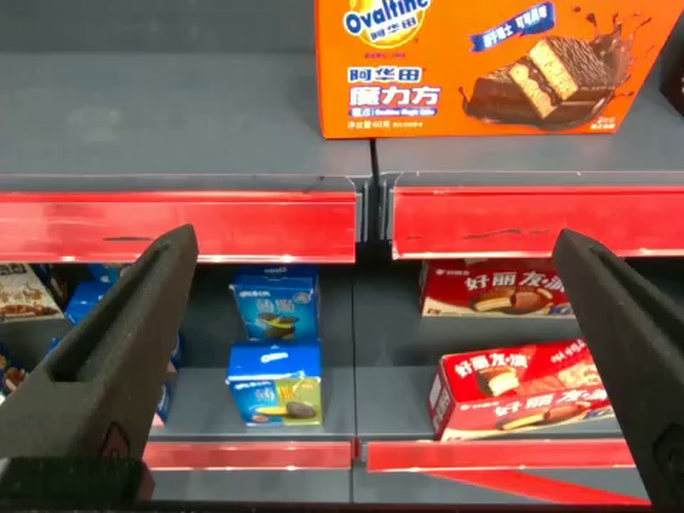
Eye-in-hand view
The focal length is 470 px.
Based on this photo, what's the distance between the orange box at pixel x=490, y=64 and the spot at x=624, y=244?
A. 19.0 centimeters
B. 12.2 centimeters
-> B
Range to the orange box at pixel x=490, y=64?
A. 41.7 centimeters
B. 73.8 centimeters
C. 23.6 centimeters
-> C
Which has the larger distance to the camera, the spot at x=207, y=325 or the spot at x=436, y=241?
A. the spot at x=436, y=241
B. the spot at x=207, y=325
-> B
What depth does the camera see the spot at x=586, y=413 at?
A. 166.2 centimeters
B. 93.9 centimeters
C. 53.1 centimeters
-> C
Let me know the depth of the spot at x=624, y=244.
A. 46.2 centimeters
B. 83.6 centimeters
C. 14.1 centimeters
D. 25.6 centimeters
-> D
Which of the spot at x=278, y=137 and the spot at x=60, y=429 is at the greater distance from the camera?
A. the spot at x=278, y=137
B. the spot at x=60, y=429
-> A
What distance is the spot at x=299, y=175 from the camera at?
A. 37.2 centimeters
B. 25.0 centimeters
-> B
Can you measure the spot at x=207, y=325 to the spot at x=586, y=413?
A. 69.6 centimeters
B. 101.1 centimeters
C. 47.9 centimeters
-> C
